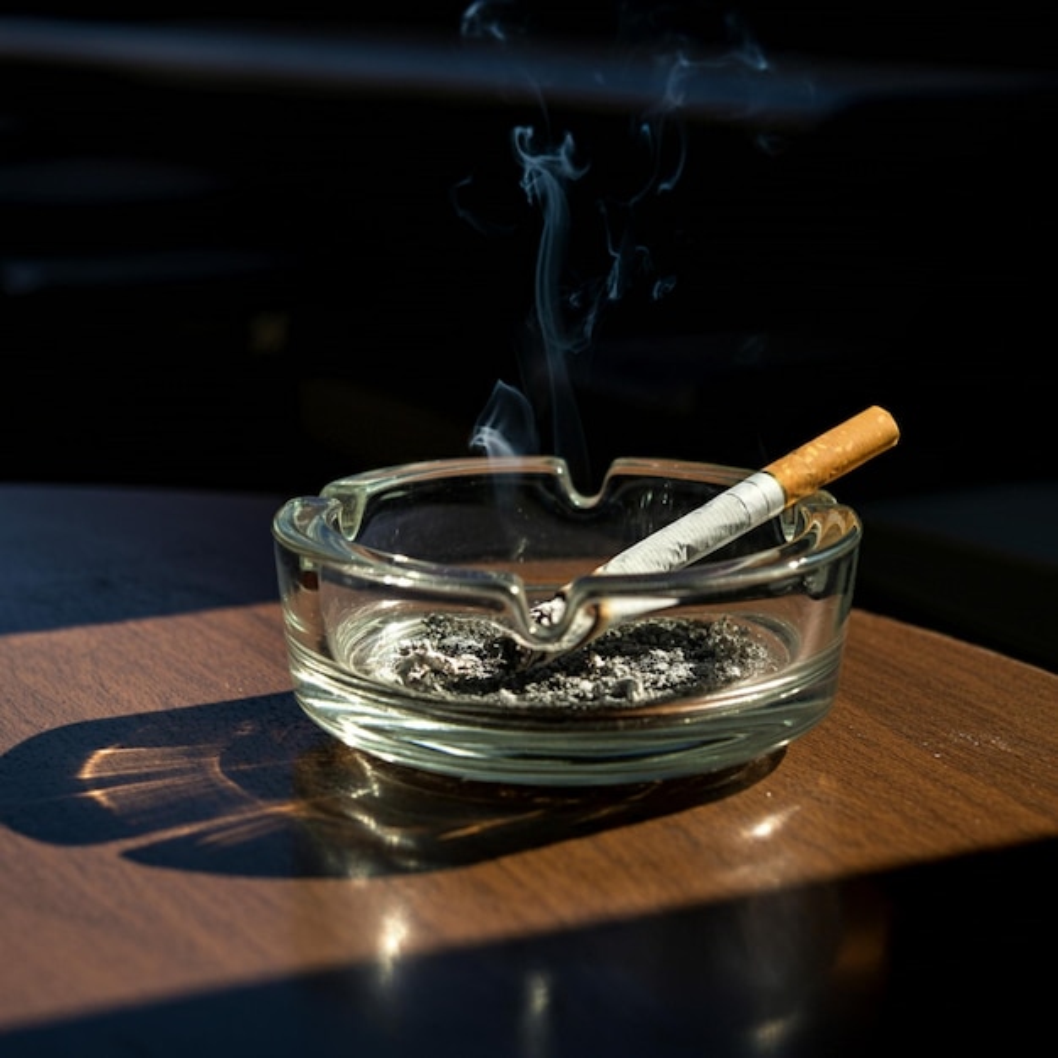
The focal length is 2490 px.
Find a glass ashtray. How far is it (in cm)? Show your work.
Position in the image: (485, 654)
Endpoints: (283, 604), (840, 639)
Apparent size = sqrt((840 - 283)^2 + (639 - 604)^2) = 558 px
True size: about 10.3 cm
Distance from the camera = focal length * true size / apparent size = 2490 * 10.3 / 558 = 46.0 cm
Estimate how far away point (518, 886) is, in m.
0.418
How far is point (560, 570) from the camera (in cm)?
53.9
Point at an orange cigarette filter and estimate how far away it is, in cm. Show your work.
Position in the image: (834, 453)
Endpoints: (779, 484), (894, 419)
Apparent size = sqrt((894 - 779)^2 + (484 - 419)^2) = 132 px
True size: about 2.6 cm
Distance from the camera = focal length * true size / apparent size = 2490 * 2.6 / 132 = 49.0 cm
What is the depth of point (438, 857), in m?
0.427
